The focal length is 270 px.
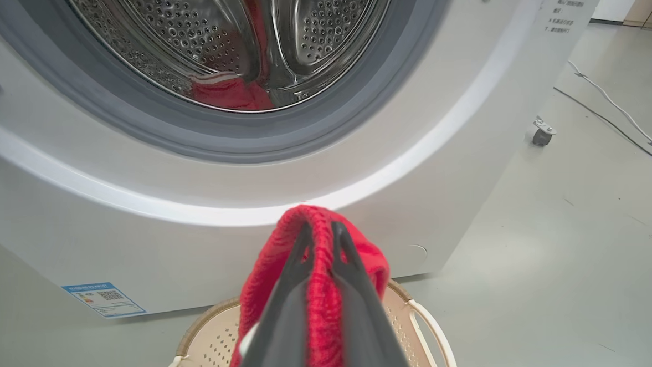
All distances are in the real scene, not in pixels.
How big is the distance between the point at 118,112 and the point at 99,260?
0.635ft

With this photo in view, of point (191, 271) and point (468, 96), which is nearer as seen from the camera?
point (468, 96)

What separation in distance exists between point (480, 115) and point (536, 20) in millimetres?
81

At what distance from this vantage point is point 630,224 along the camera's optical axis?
2.025ft

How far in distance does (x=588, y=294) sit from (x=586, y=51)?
6.472 ft

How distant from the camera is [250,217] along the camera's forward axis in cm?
30.2

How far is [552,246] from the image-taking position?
562 mm

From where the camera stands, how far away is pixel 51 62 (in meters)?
0.191

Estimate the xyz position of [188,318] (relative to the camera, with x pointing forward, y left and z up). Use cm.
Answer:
(42.7, 22.7, -22.3)

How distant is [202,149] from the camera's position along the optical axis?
0.256 m

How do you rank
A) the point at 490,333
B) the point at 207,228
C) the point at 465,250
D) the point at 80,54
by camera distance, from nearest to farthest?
the point at 80,54, the point at 207,228, the point at 490,333, the point at 465,250

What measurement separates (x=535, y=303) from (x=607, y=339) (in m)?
0.123

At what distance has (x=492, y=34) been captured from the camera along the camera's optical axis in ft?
0.739

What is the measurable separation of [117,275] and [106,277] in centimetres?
1.5

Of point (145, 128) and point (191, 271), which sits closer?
point (145, 128)

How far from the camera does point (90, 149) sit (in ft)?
0.780

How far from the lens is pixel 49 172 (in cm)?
23.0

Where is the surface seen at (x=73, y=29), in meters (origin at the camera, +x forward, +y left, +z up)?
(0.214, 0.202, 0.124)

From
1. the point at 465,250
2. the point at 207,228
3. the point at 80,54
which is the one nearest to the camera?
the point at 80,54

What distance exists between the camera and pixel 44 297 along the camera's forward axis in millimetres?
442

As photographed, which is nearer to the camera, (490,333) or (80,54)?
(80,54)

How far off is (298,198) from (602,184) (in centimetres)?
92.3

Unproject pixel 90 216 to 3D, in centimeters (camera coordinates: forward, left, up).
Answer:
(26.0, 23.4, -3.2)
